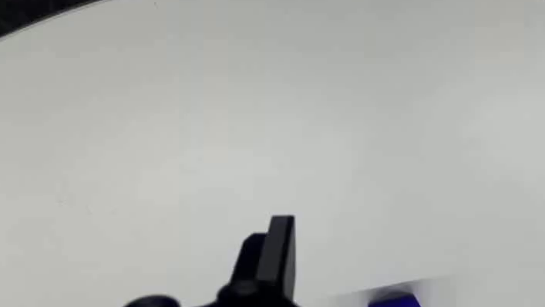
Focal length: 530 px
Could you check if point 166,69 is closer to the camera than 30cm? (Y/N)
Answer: N
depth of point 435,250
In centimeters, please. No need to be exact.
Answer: 50cm
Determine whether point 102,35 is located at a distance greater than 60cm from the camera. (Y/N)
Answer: N
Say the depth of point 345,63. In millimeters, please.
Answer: 413mm
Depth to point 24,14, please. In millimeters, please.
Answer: 1127mm
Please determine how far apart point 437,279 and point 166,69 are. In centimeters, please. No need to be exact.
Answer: 33cm
